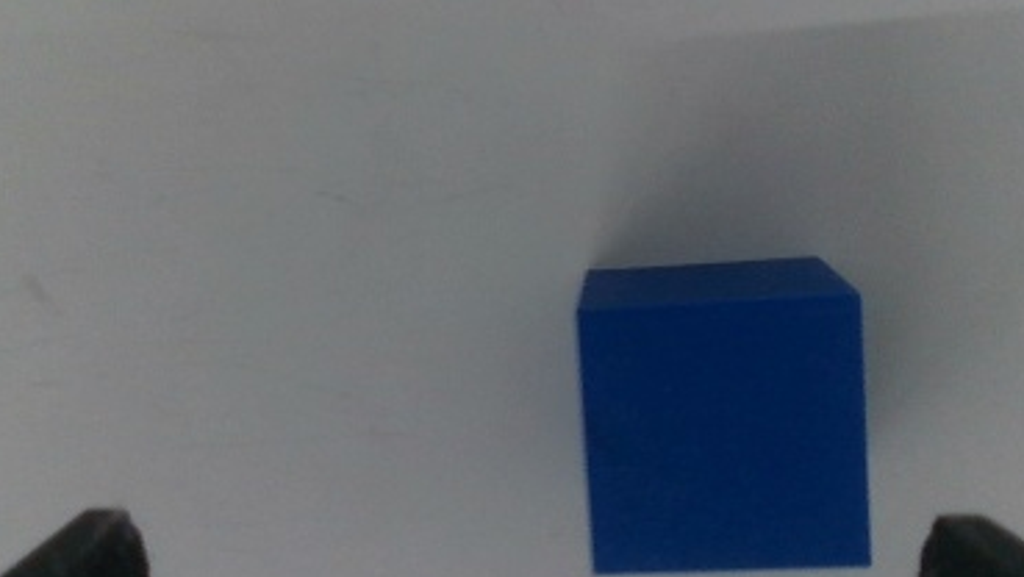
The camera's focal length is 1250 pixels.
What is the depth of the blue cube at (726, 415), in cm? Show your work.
Actual size ≈ 4.7 cm
Endpoints: (587, 421), (864, 410)
Size in pixels = √((864 − 587)² + (421 − 410)²) = 277 px
Distance = focal length × actual size / size in pixels = 1250 × 4.7 / 277 = 21.2 cm
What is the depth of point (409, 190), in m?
0.271
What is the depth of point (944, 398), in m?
0.259
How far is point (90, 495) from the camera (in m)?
0.286
